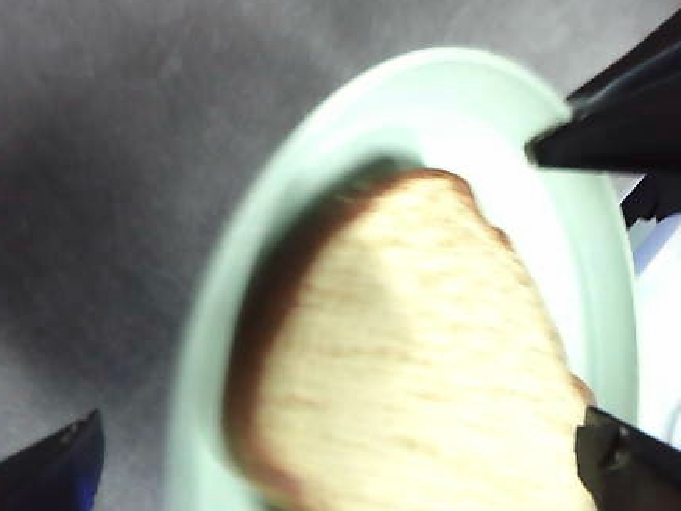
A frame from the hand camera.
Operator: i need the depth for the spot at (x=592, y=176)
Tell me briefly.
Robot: Looking through the camera, the spot at (x=592, y=176) is about 0.222m away.
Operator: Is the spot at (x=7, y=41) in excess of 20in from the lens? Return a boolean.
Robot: False
